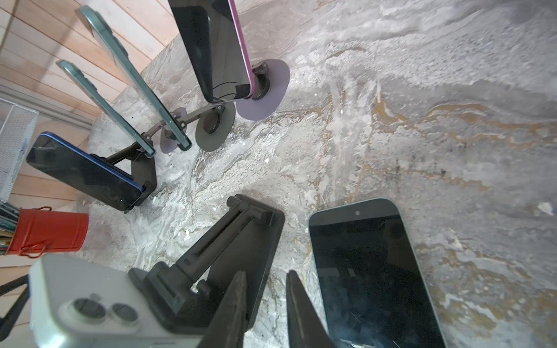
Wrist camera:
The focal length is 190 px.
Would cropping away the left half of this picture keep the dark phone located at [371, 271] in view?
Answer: Yes
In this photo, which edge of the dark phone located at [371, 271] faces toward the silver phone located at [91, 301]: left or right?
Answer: Left
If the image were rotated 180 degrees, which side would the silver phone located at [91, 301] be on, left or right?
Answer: Right
